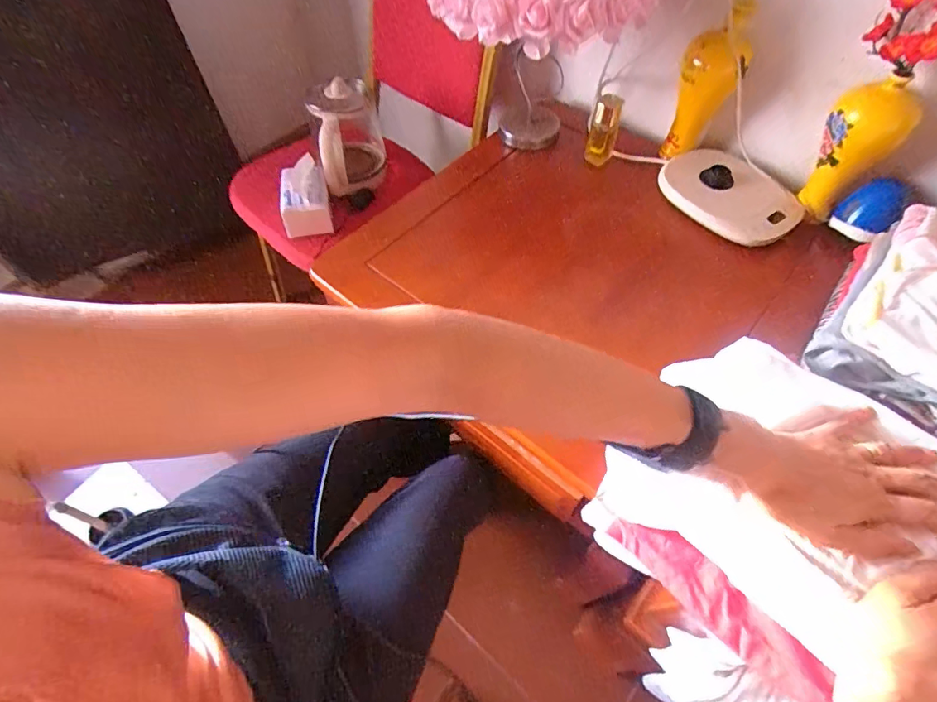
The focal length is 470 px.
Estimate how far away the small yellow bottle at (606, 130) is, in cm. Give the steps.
Edge pixels: (610, 93), (595, 166)
Actual span ≈ 13.7 cm
Apparent span = √((610 − 595)² + (166 − 93)²) = 75 px
Depth = focal length × actual span ÷ apparent span = 470 × 13.7 ÷ 75 = 85.9 cm
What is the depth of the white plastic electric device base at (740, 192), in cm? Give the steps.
Edge pixels: (669, 159), (787, 233)
Actual span ≈ 23.3 cm
Apparent span = √((787 − 669)² + (233 − 159)²) = 139 px
Depth = focal length × actual span ÷ apparent span = 470 × 23.3 ÷ 139 = 78.8 cm
